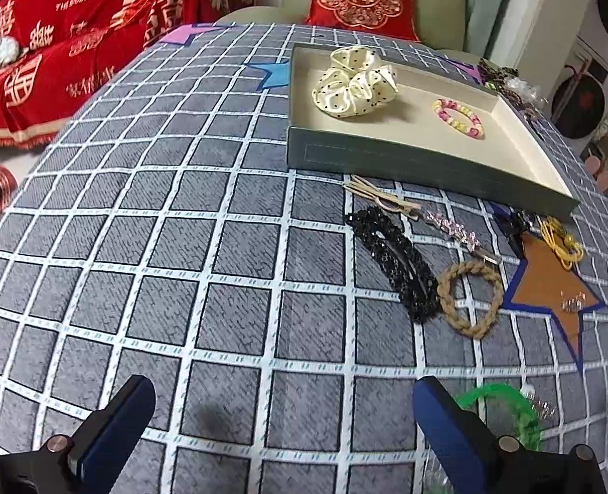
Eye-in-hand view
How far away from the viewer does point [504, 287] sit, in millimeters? The z-distance from the camera to point [504, 287] is 182 mm.
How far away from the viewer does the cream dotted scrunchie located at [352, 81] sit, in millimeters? The z-distance from the camera to the cream dotted scrunchie located at [352, 81] is 258 mm.
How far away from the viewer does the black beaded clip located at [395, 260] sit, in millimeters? The z-distance from the camera to the black beaded clip located at [395, 260] is 176 mm.
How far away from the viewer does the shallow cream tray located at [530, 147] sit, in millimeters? The z-distance from the camera to the shallow cream tray located at [530, 147] is 290 mm.
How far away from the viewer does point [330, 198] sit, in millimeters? The z-distance from the camera to point [330, 198] is 203 mm.
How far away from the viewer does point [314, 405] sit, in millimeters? The z-distance from the camera to point [314, 405] is 127 mm.
